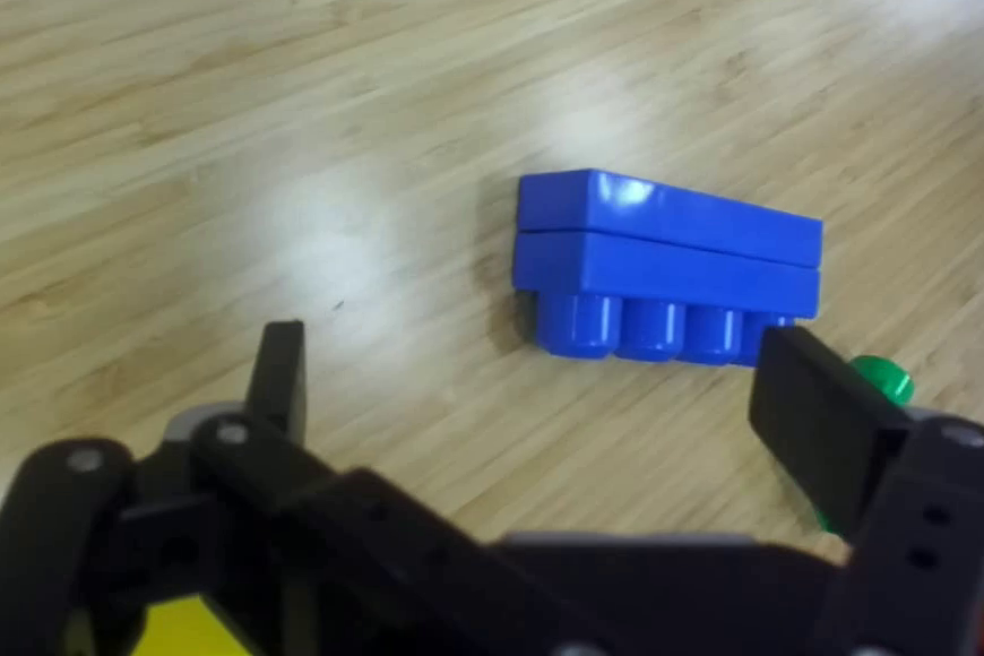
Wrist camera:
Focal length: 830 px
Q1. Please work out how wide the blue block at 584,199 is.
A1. 1.9 centimetres

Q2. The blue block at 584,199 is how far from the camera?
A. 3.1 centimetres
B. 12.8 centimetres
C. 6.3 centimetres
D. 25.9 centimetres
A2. D

